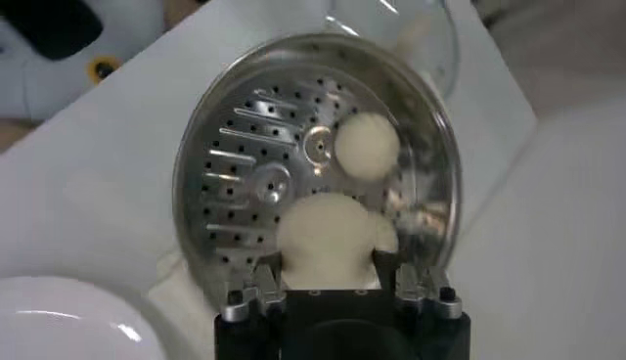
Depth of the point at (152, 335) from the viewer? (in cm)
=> Approximately 42.1 centimetres.
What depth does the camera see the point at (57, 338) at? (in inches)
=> 15.4 inches from the camera.
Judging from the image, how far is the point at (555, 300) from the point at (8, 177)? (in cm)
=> Roughly 70.9 centimetres in a straight line.
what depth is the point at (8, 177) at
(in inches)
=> Roughly 15.0 inches from the viewpoint.
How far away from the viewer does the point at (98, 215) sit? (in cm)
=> Maybe 41.4 centimetres.
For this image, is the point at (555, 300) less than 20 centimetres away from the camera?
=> nope
